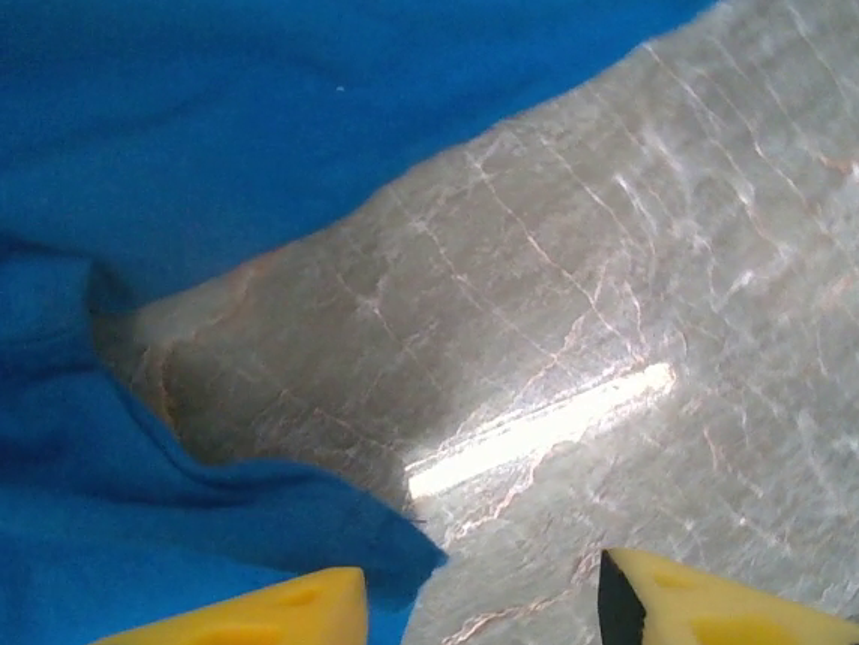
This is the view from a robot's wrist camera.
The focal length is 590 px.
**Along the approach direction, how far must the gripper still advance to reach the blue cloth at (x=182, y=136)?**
Approx. 55 mm.

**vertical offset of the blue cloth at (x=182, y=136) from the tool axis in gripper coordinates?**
You'd move 62 mm up.

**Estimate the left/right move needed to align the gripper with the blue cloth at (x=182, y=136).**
From here, 60 mm left.

